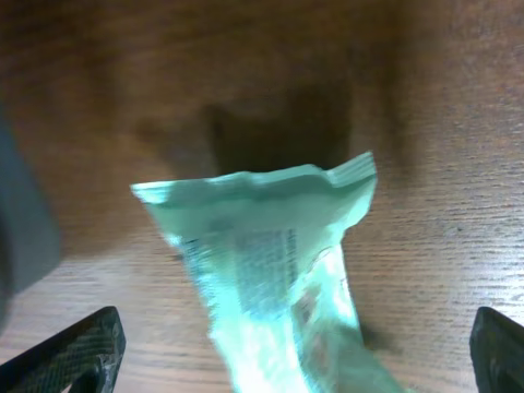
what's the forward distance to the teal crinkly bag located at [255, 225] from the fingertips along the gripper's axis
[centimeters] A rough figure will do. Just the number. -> 2
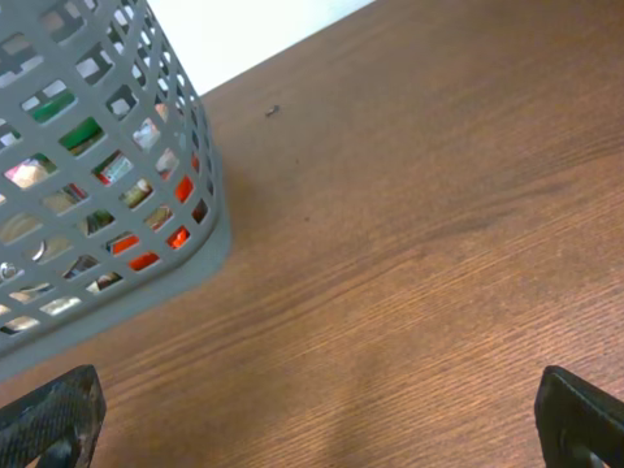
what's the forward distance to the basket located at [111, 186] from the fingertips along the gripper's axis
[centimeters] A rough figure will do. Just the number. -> 17
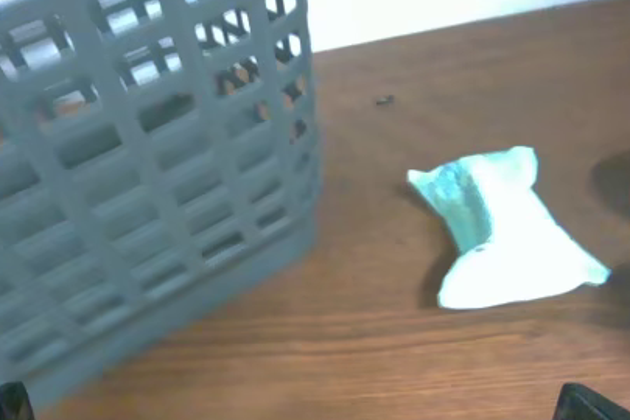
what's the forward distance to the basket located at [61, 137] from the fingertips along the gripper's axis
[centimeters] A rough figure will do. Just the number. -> 13
